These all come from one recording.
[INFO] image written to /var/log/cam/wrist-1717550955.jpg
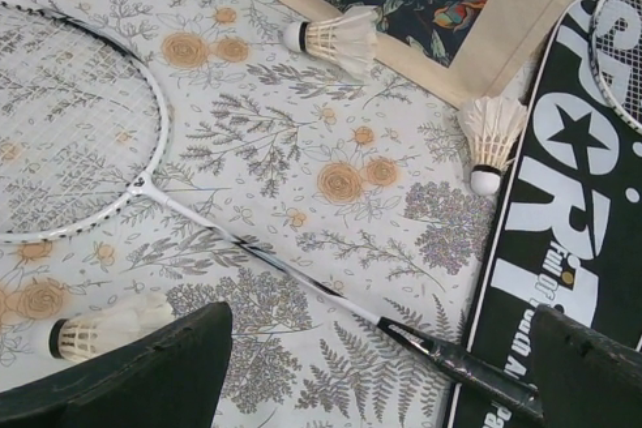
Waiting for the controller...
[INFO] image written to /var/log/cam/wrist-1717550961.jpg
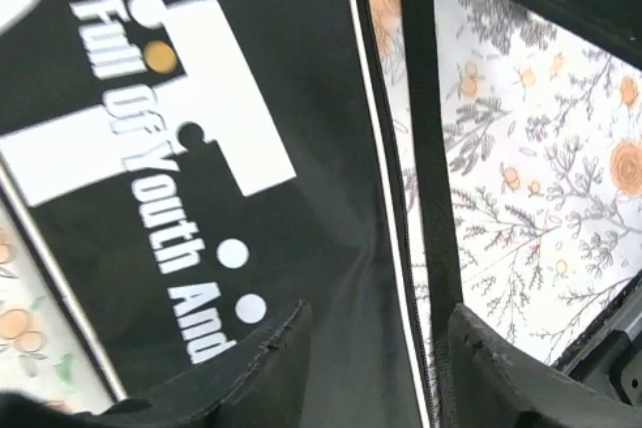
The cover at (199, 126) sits 5 inches from the gripper's fingertips.
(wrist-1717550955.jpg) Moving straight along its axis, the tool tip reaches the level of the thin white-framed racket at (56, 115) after 10 inches.
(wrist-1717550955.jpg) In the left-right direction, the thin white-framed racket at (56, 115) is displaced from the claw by 10 inches to the left.
